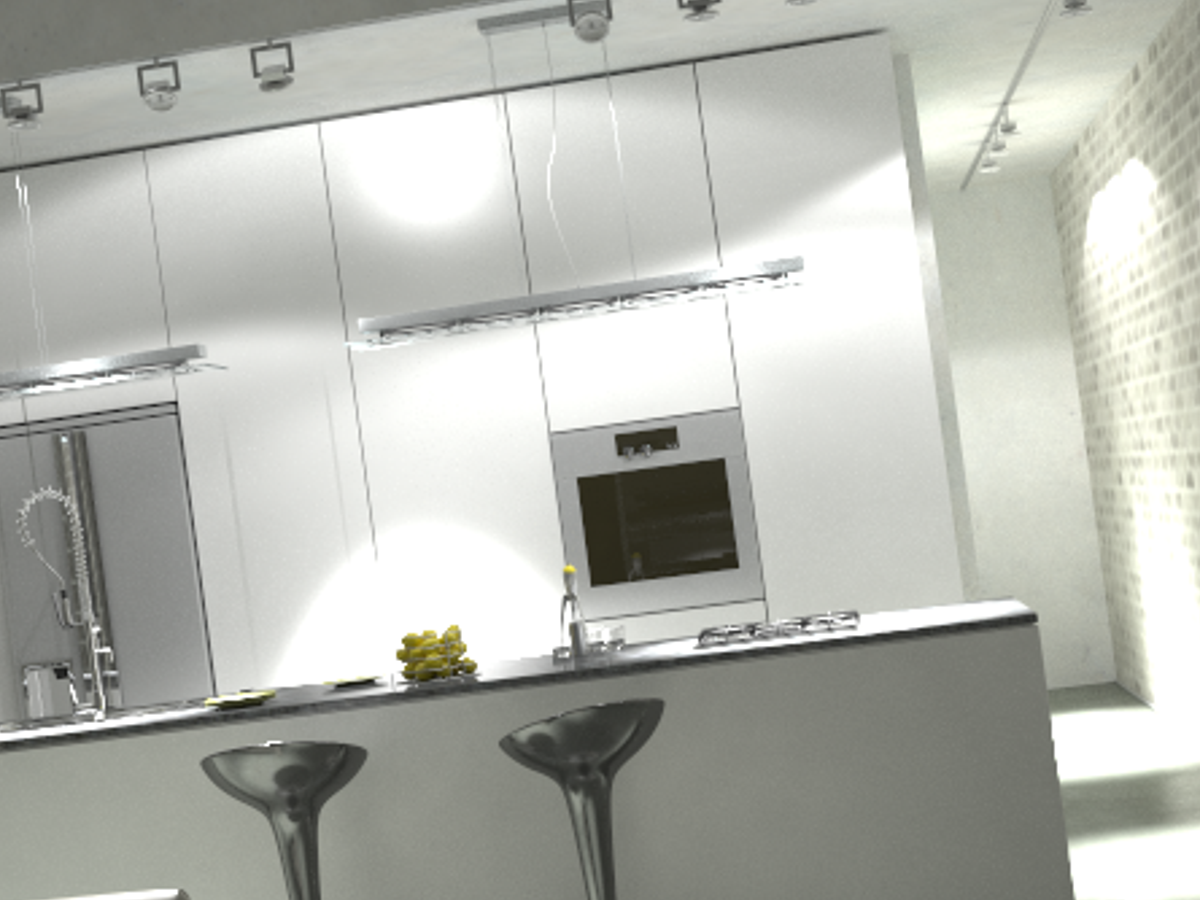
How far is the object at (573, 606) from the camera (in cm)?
744.9
